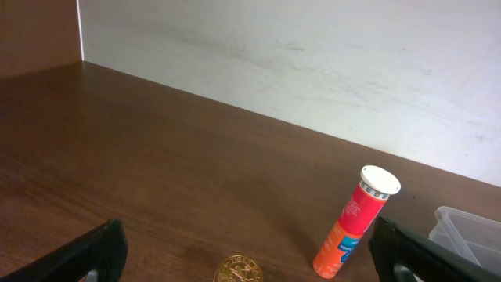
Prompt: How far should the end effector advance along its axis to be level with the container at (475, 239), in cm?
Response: 13.2 cm

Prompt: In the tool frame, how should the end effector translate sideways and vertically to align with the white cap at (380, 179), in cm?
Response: Right by 10.9 cm / down by 5.1 cm

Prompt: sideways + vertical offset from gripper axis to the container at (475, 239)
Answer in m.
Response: Right by 0.248 m / down by 0.147 m

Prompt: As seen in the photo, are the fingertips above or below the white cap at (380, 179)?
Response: Below

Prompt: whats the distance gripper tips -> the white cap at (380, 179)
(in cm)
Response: 16.1 cm

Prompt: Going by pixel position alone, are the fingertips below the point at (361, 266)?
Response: No

